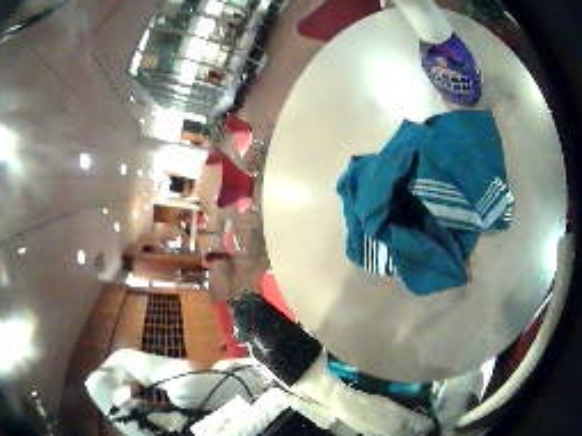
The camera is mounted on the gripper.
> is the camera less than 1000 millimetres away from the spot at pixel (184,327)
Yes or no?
no
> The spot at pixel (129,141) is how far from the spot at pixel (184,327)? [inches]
177.2 inches
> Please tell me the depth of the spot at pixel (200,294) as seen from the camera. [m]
4.044 metres
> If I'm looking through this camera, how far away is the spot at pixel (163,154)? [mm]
4087 millimetres
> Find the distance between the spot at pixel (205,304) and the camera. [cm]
376.4 centimetres
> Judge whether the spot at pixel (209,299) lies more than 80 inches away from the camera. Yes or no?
yes
